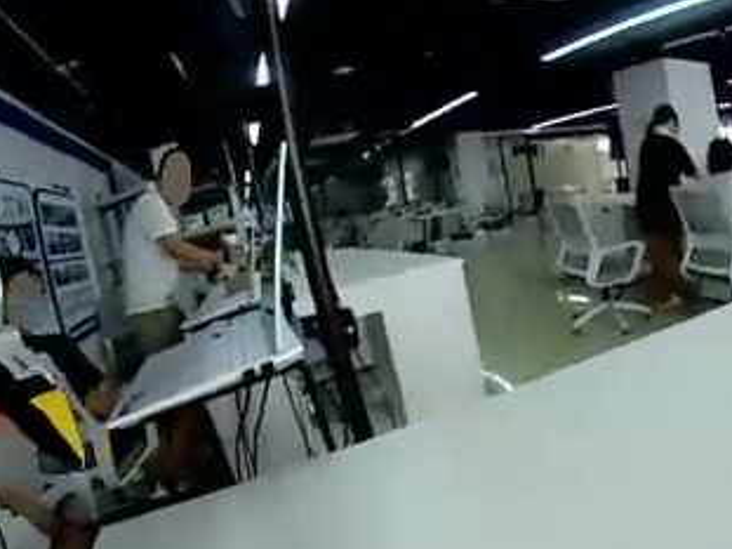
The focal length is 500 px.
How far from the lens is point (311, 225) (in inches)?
28.95

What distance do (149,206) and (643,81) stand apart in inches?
191.81

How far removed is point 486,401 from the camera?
0.664m

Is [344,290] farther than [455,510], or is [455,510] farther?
[344,290]

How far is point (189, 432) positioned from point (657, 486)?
191.4cm

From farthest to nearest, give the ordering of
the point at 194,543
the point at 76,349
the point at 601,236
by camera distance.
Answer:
the point at 601,236 → the point at 76,349 → the point at 194,543

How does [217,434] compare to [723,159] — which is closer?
[217,434]

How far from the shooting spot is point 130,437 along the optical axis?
65.81 inches

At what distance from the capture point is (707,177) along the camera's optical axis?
2224 mm

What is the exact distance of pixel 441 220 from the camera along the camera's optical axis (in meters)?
5.235

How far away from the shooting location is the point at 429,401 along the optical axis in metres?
2.119

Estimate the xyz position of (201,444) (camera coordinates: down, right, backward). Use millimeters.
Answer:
(684, -729, -1953)

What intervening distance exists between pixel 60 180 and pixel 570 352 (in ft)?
13.377

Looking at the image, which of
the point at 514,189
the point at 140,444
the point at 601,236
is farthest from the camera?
the point at 514,189

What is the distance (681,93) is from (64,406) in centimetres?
562.3

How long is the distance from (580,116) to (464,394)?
4.344 metres

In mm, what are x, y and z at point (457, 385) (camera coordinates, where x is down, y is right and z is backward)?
(492, 406, -2146)

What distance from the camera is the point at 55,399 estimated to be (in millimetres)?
212

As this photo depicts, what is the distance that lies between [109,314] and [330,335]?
4.053 meters

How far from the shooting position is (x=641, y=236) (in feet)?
10.038

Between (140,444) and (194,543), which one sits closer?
(194,543)

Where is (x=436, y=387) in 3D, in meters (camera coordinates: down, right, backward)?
(0.495, 0.307, -2.123)

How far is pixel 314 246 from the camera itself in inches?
29.02
